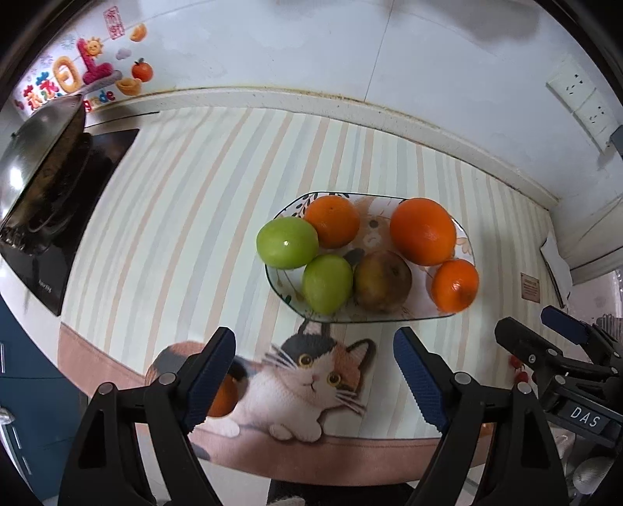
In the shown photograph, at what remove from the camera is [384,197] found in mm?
288

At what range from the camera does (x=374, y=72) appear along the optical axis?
268 mm

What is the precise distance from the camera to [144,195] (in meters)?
0.295

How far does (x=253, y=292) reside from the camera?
26.9cm

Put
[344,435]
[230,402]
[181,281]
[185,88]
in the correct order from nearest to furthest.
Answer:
[230,402] < [344,435] < [181,281] < [185,88]

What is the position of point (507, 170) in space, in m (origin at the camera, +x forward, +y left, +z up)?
(0.341, -0.399, 0.192)

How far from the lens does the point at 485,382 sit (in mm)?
252

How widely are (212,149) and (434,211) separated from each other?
0.334m

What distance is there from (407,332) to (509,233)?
1.323 feet

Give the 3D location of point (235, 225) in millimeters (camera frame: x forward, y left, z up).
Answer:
(292, 99, 49)

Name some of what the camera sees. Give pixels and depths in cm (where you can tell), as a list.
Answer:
- black stove [50, 273]
- loose orange [222, 397]
- brown fruit [382, 281]: 21.8 cm
- tiled wall [311, 47]
- patterned oval plate [465, 249]: 28.2 cm
- wok [43, 156]

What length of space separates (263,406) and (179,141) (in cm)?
42.8

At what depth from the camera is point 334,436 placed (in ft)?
0.735

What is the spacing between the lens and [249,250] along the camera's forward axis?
0.284 metres

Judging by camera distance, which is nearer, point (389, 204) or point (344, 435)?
point (344, 435)

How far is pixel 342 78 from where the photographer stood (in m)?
0.292

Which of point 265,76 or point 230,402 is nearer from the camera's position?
point 230,402

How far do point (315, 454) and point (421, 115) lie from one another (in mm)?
522
